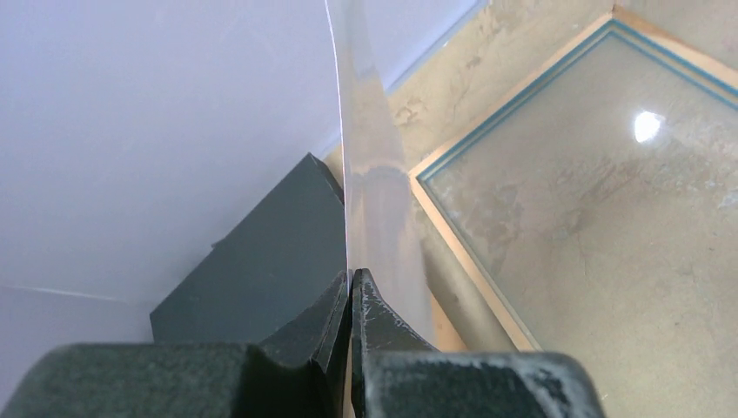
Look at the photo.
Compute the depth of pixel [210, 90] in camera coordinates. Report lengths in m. 0.505 meters
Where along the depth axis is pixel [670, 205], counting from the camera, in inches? 14.8 inches
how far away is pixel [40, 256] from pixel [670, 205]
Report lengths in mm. 833 millimeters
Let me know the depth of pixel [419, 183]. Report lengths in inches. 20.5 inches
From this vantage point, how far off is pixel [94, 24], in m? 0.400 meters
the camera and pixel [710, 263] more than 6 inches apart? yep
